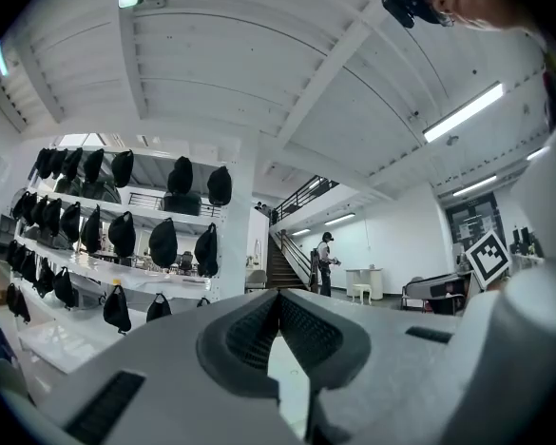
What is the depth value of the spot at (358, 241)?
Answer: 388.2 centimeters
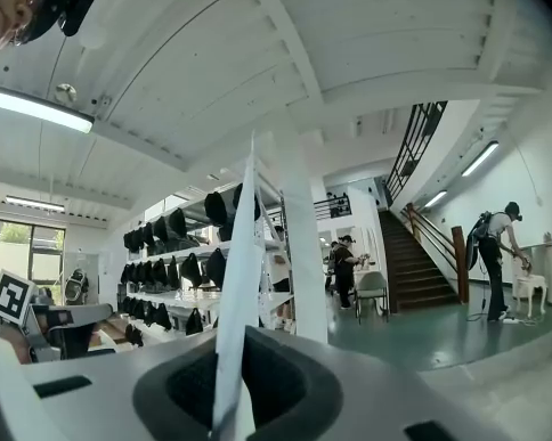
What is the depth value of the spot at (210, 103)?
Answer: 150.8 centimeters
